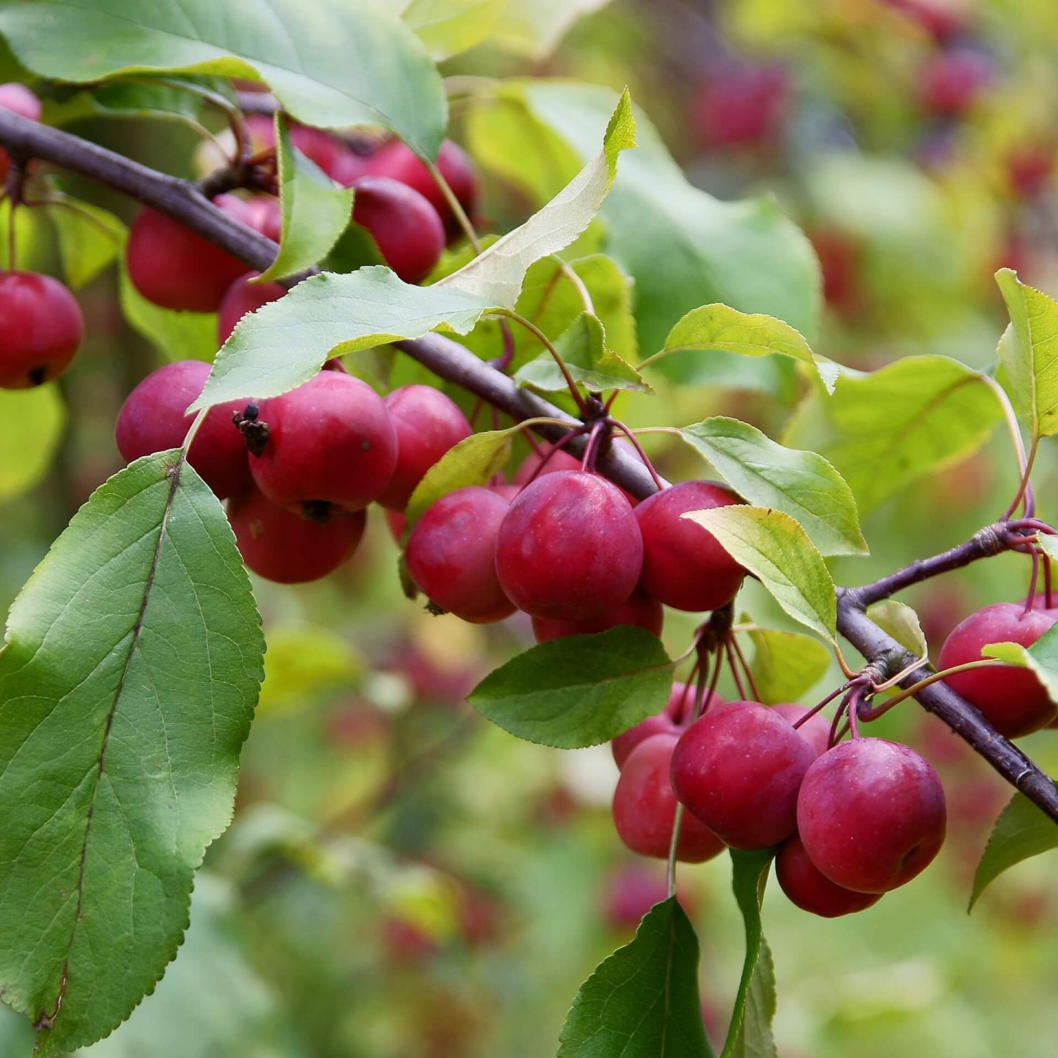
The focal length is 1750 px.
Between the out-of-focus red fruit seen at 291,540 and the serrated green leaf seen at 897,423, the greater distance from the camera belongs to the serrated green leaf.
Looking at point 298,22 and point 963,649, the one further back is point 298,22.
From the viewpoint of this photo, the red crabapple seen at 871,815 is 26.0 cm away.
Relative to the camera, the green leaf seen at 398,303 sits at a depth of 26.4 cm.
